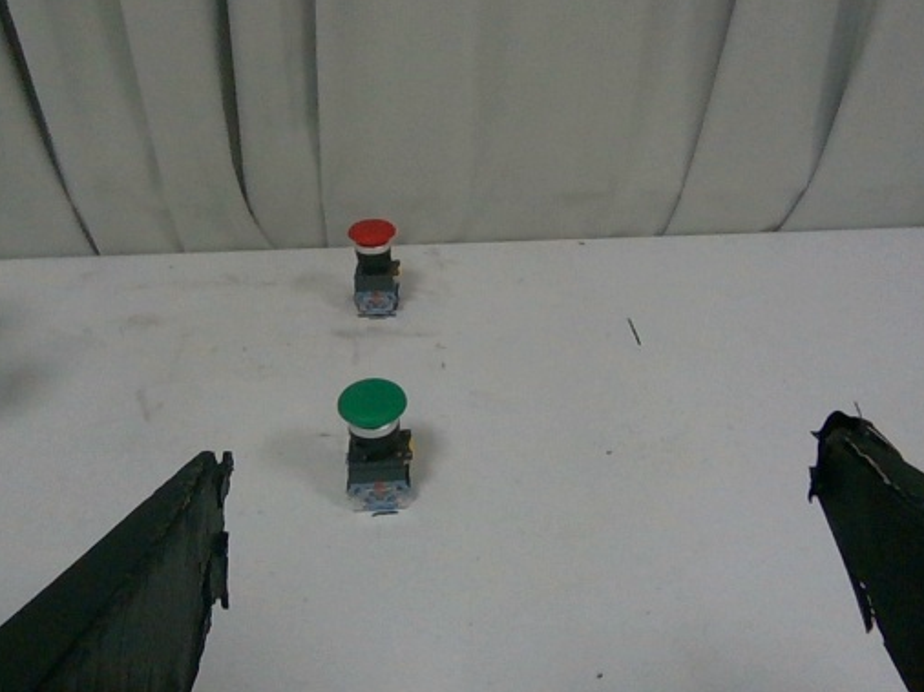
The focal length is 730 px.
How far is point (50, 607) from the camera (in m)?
0.070
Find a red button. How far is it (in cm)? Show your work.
Pixel: (369, 232)
Opposite edges: (347, 233), (395, 233)
Span in the image = 395 − 347 = 48 px
Actual span ≈ 3.8 cm
Distance from the camera = focal length × actual span ÷ span in the image = 730 × 3.8 ÷ 48 = 57.8 cm
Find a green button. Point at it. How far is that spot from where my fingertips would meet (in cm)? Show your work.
Where the fingertips would meet: at (491, 455), depth ≈ 10.0 cm
Green button: at (373, 402), depth ≈ 40.2 cm
Forward = object depth − fingertip depth = 40.2 − 10.0 = 30.2 cm
Right of the fingertips ≈ -4.2 cm
Down from the fingertips ≈ 3.8 cm
Straight-line distance = √(forward² + right² + down²) = √(30.2² + (-4.2)² + 3.8²) = 30.7 cm
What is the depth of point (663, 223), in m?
0.711
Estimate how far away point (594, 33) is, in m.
0.592
